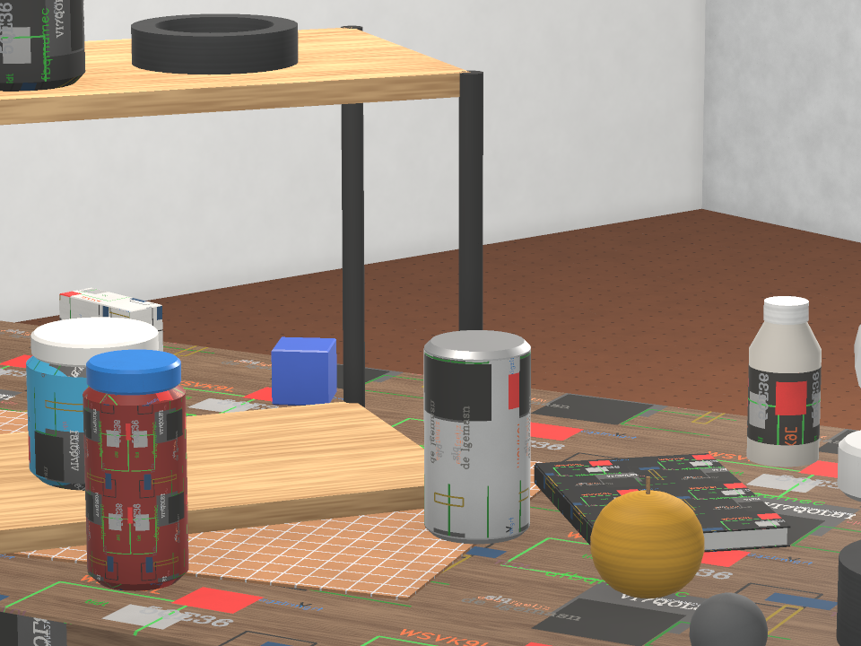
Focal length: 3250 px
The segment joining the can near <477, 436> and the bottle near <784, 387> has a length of 0.28 m.
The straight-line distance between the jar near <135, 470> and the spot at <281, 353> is 0.46 m.
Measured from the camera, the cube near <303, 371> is 2.34 m away.
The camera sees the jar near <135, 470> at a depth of 1.89 m.
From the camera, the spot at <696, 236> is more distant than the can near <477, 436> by 4.02 m.
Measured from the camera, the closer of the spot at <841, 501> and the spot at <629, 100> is the spot at <841, 501>.
